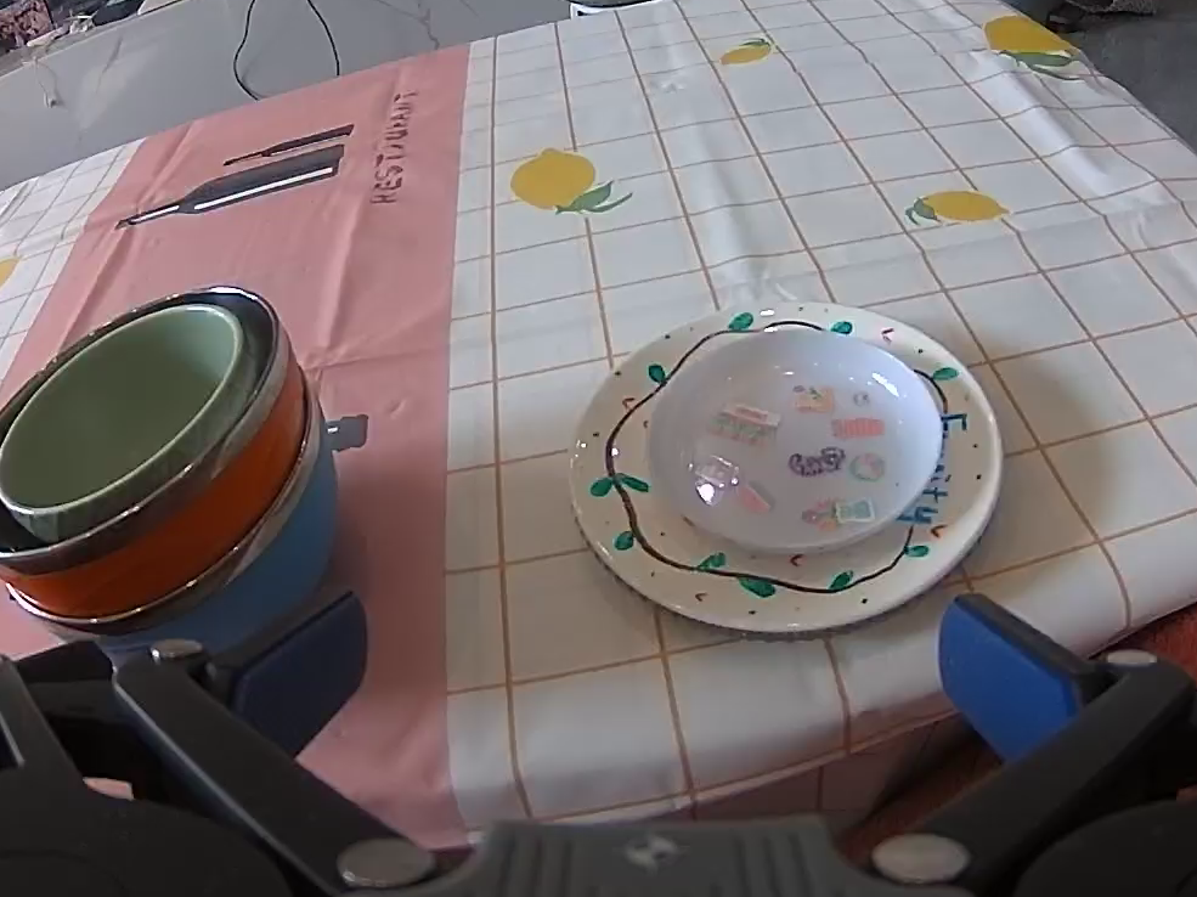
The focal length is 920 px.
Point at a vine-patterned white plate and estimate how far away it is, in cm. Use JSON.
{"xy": [958, 470], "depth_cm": 28.3}
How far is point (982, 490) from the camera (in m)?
0.275
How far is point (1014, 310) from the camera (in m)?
0.363
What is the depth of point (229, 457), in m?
0.226
